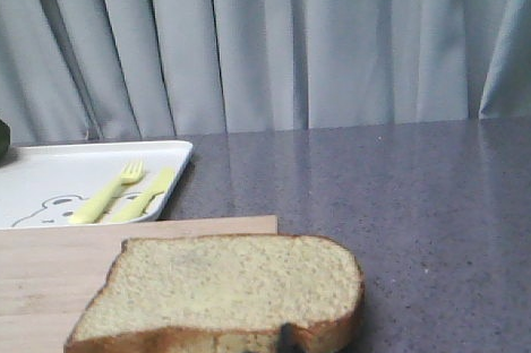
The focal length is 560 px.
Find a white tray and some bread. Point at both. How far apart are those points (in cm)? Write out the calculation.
White tray: pixel (41, 184), depth ≈ 58.5 cm
Bread: pixel (196, 301), depth ≈ 28.0 cm
Difference across the image ≈ 21.7 cm
Depth difference = 58.5 - 28.0 = 30.5 cm
Distance = √(difference across the image² + depth difference²) = √(21.7² + 30.5²) = 37.4 cm
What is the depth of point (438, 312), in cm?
32.1
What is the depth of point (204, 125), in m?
0.768
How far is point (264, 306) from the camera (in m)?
0.272
